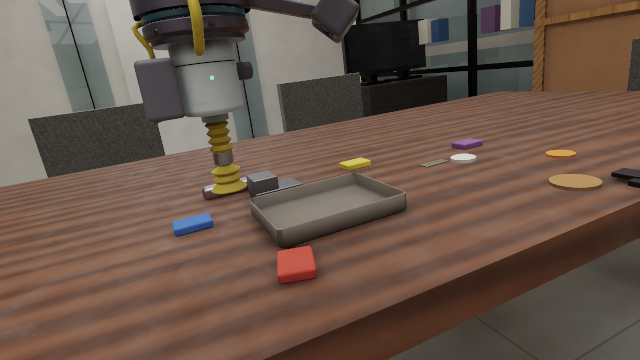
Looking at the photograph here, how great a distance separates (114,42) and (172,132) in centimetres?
132.7

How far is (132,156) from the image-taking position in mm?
1706

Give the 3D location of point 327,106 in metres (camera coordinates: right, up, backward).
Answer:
(0.042, 0.409, -2.055)

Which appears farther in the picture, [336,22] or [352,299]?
[352,299]

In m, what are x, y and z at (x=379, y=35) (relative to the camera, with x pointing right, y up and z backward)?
(0.610, 1.481, -3.786)

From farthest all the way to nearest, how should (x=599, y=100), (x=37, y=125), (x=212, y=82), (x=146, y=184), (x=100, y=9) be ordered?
(x=100, y=9), (x=37, y=125), (x=599, y=100), (x=146, y=184), (x=212, y=82)

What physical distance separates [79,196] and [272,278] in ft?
2.04

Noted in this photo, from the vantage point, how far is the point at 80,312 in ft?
1.15

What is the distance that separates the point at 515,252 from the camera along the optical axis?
35.5cm

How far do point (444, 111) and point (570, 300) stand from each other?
87.6 cm

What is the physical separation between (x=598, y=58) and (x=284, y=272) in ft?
8.72

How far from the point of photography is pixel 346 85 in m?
2.08

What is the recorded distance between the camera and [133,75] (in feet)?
16.04

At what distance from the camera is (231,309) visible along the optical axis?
0.32 metres

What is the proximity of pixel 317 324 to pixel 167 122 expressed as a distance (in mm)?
5413

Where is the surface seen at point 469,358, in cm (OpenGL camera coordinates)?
(48.5, -57.9, -119.8)

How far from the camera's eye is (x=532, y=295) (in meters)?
1.46

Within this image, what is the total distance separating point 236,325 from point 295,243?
0.447ft

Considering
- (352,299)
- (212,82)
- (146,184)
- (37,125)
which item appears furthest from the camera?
(37,125)

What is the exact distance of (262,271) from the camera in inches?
14.99

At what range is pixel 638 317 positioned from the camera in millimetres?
1276

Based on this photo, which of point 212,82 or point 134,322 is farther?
point 134,322

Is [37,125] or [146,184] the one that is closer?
[146,184]
